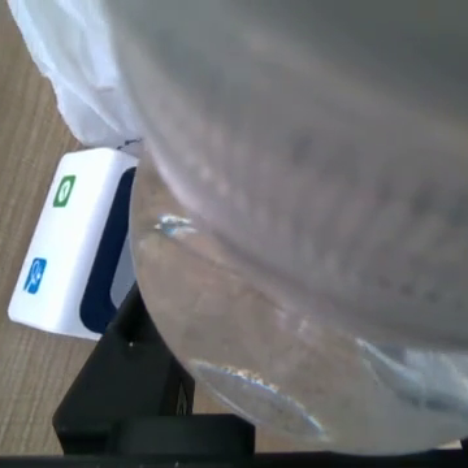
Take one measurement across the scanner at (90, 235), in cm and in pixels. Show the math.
Physical size: about 10.6 cm
Endpoints: (56, 332), (120, 152)
Apparent size = sqrt((120 - 56)^2 + (332 - 152)^2) = 191 px
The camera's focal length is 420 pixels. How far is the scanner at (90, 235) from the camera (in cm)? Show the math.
Distance = focal length * physical size / apparent size = 420 * 10.6 / 191 = 23.3 cm
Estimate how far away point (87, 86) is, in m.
0.251
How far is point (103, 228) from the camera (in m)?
0.242
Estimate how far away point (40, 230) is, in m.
0.252
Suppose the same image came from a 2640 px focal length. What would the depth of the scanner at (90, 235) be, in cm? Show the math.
Distance = focal length * physical size / apparent size = 2640 * 10.6 / 191 = 146.5 cm
